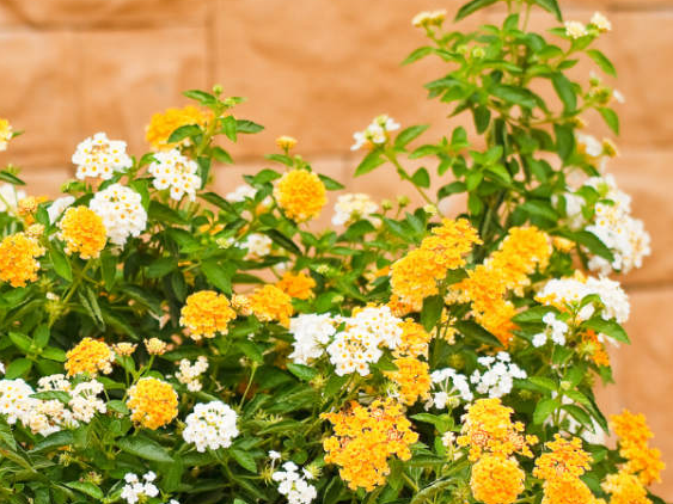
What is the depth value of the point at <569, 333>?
997 mm
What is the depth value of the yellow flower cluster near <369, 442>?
902 mm
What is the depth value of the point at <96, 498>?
930 mm
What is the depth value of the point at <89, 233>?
965 mm
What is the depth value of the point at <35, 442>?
954 mm
